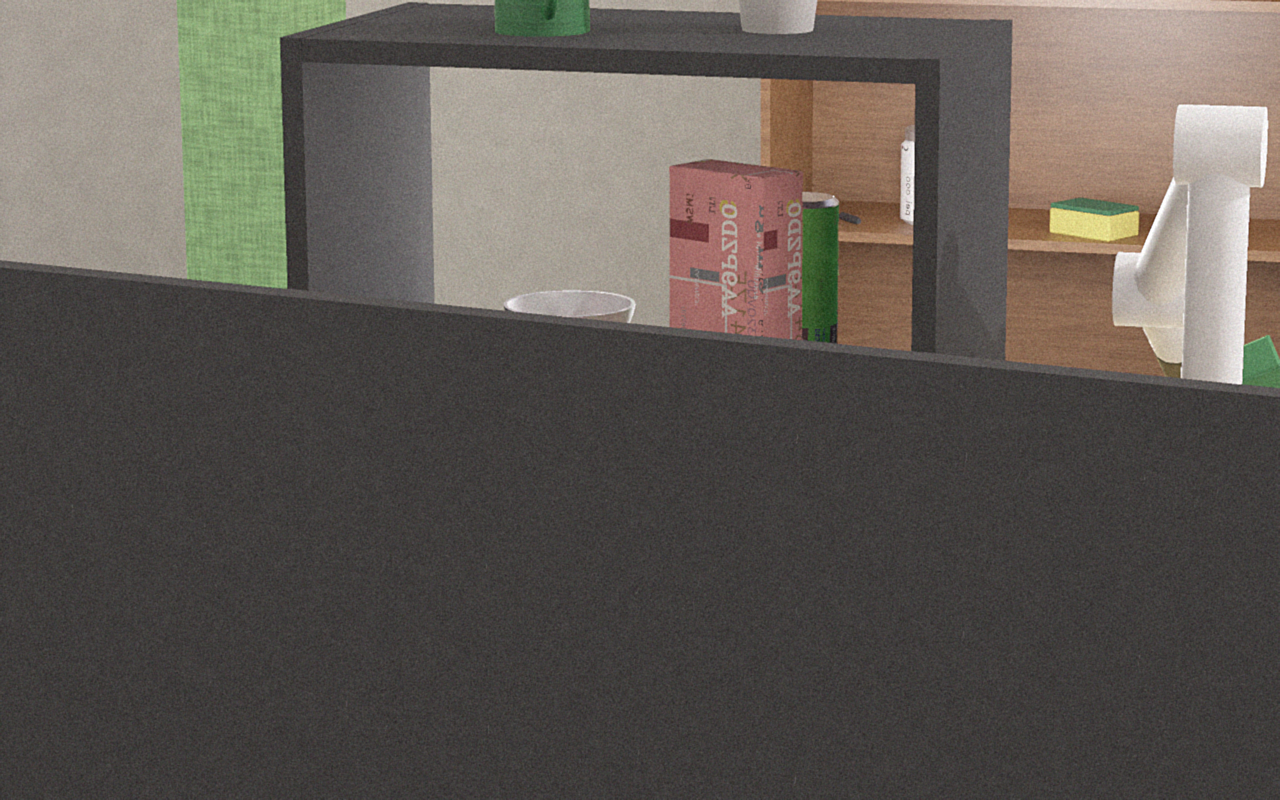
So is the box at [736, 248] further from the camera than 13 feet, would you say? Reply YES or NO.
NO
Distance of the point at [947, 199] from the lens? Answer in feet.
7.4 feet
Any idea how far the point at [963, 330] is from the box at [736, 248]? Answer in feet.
0.6 feet
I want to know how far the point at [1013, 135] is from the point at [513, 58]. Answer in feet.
5.4 feet
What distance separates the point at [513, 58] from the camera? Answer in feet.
7.6 feet
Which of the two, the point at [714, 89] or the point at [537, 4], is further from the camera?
the point at [714, 89]
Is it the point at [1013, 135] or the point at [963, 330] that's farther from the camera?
the point at [1013, 135]
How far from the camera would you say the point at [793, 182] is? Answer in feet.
7.6 feet
